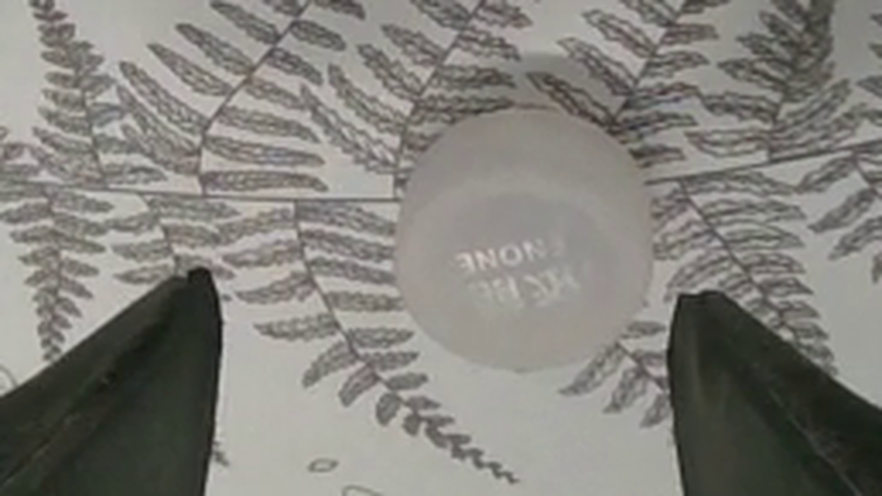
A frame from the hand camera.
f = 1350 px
* **the white bottle cap near (524, 213) width (real):** 3.1 cm.
